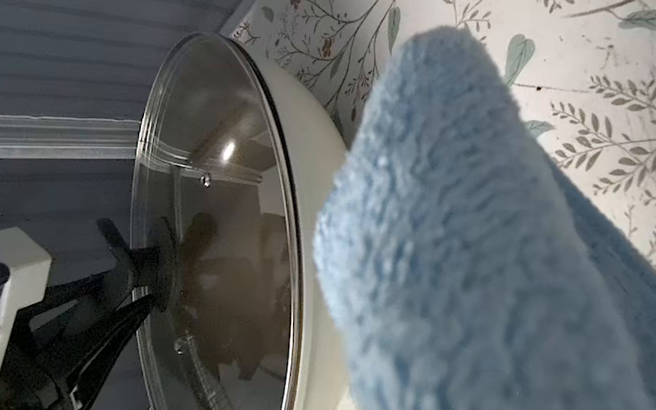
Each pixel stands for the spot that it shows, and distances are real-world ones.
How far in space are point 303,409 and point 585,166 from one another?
196 mm

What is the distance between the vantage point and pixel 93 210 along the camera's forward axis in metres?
0.942

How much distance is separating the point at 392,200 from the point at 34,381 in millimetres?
339

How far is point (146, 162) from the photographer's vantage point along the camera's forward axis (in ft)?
1.699

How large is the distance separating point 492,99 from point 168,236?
37.9cm

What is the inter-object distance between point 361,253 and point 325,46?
15.91 inches

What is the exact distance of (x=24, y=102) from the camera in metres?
0.851

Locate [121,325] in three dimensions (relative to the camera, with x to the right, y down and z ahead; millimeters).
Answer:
(-126, 68, 398)

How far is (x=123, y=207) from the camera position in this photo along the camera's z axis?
3.159 feet

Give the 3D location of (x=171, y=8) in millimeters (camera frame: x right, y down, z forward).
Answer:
(-176, -217, 651)

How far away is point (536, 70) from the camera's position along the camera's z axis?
0.258m

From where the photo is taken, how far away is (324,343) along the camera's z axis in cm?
31.6

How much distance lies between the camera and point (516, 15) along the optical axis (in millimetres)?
268

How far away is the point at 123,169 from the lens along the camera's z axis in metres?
0.977

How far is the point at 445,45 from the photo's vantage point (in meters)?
0.072

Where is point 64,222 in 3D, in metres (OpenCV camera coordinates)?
(-0.377, 0.014, 0.921)
